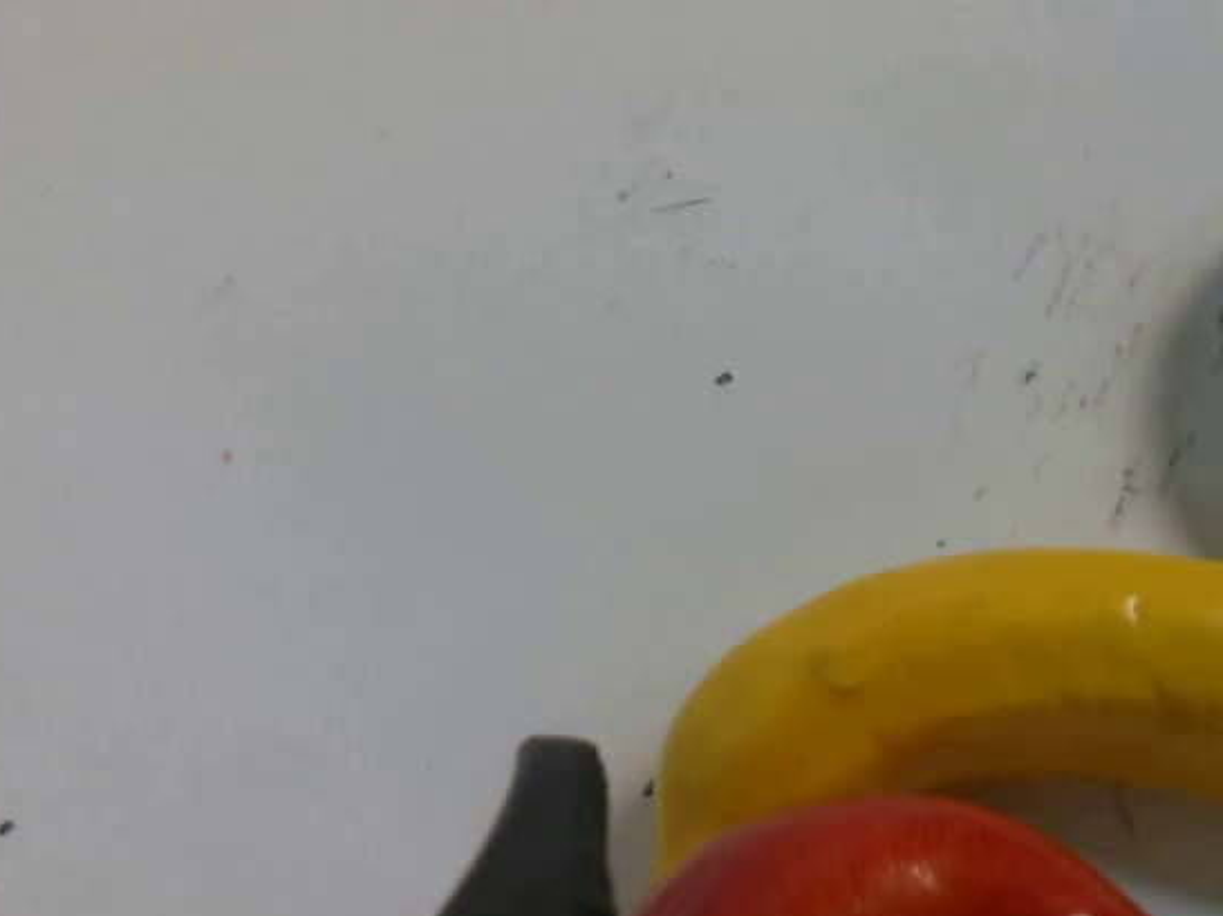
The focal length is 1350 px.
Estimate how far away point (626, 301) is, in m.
0.32
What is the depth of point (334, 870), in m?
0.25
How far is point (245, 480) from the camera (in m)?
0.31
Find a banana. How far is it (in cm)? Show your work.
Location: (1031, 661)
Edges: (917, 564), (948, 782)
Size in the image = sqrt((948 - 917)^2 + (782 - 564)^2) = 220 px
Physical size: about 3.6 cm
Depth = focal length * physical size / size in the image = 1350 * 3.6 / 220 = 22.1 cm
